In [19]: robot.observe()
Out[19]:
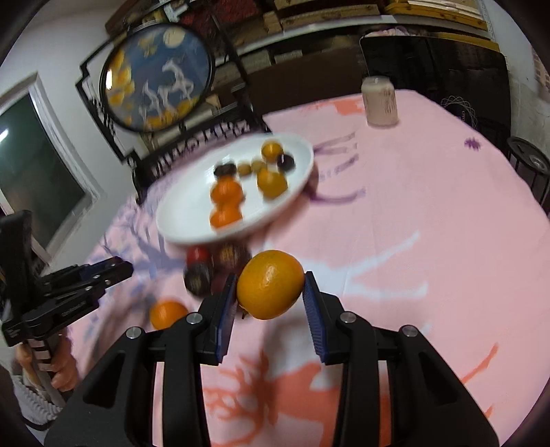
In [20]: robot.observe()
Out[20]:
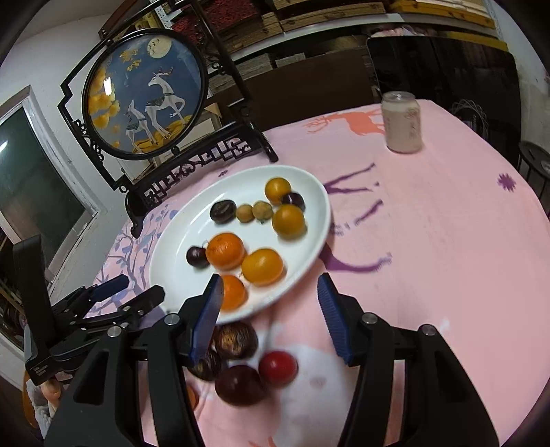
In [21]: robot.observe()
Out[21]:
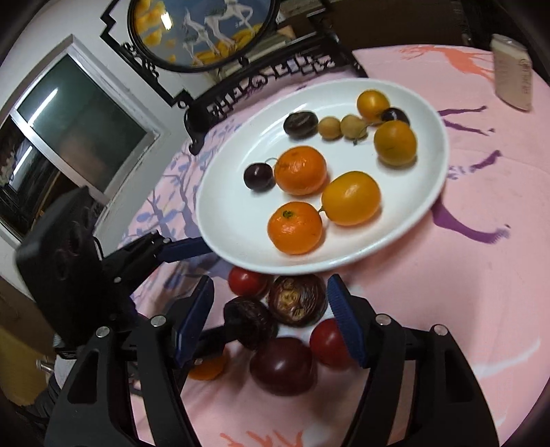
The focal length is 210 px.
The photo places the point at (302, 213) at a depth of 14 centimetres.
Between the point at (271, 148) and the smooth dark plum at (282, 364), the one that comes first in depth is the smooth dark plum at (282, 364).
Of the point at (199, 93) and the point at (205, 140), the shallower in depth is the point at (205, 140).
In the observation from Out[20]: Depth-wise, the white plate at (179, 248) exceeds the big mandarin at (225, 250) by 8 centimetres.
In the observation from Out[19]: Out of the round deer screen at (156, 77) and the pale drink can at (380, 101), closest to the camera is the pale drink can.
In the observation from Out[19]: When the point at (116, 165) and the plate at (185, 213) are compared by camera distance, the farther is the point at (116, 165).
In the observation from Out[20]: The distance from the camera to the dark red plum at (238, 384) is 12 centimetres.
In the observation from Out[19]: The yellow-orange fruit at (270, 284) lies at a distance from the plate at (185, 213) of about 27 centimetres.
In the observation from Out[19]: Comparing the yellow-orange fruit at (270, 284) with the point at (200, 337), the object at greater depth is the yellow-orange fruit at (270, 284).
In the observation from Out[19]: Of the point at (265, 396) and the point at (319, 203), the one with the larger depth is the point at (319, 203).
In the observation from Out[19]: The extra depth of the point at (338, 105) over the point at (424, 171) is 26 centimetres.
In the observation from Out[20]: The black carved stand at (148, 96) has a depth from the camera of 33 centimetres.
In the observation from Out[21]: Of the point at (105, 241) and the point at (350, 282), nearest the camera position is the point at (350, 282).
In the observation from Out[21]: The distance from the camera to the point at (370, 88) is 19 centimetres.
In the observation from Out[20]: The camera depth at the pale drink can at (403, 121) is 24 centimetres.
